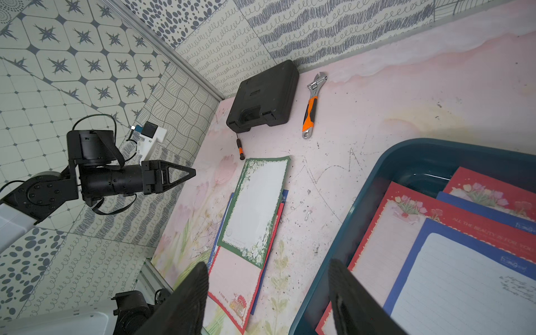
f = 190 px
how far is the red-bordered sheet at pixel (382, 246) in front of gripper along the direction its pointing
Approximately 14 centimeters.
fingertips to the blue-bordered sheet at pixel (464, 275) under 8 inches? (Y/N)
N.
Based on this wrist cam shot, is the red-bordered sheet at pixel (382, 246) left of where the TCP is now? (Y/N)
N.
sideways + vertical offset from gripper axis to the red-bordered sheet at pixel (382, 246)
Right by 18 centimeters, down by 14 centimeters.
